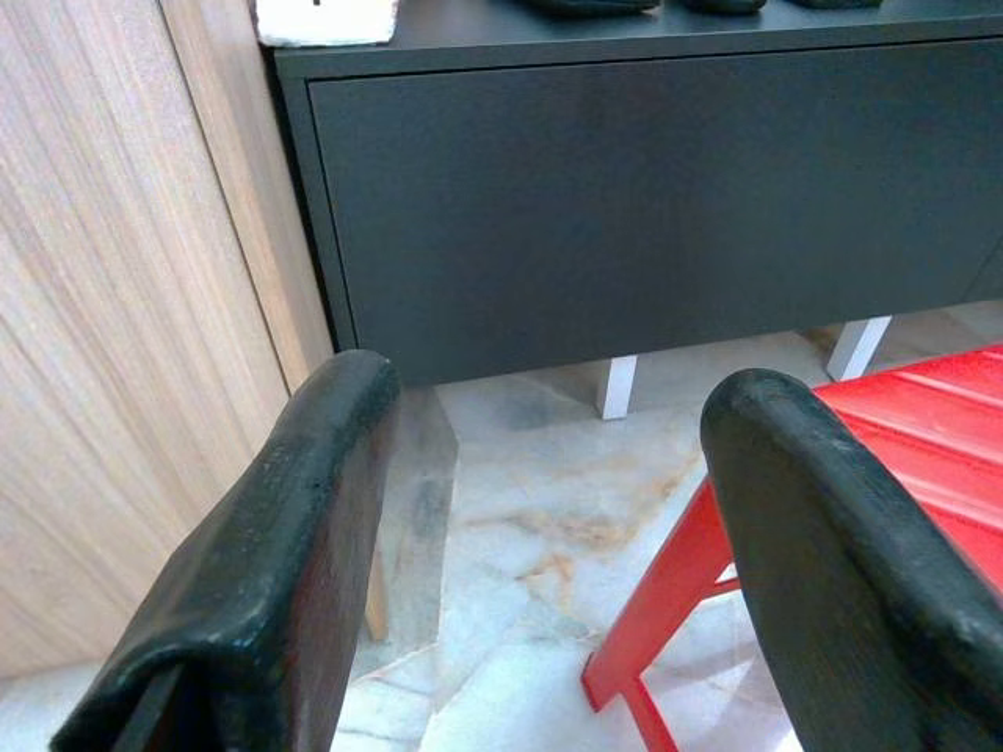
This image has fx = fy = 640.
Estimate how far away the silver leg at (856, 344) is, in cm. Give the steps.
Physical size ~ 5.6 cm
Edge pixels: (840, 337), (874, 353)
Apparent size = sqrt((874 - 840)**2 + (353 - 337)**2) = 38 px
Distance = focal length * physical size / apparent size = 640 * 5.6 / 38 = 94.3 cm
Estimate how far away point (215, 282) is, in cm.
37.0
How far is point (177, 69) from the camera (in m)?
0.292
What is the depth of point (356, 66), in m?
0.472
